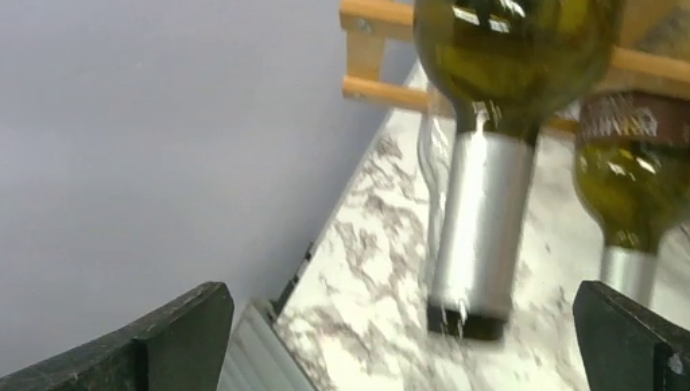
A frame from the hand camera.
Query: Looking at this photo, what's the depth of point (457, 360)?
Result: Estimated at 45.1 cm.
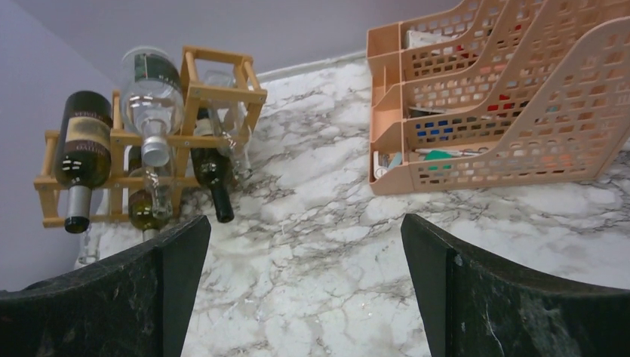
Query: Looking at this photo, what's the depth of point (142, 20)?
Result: Estimated at 74.8 cm.
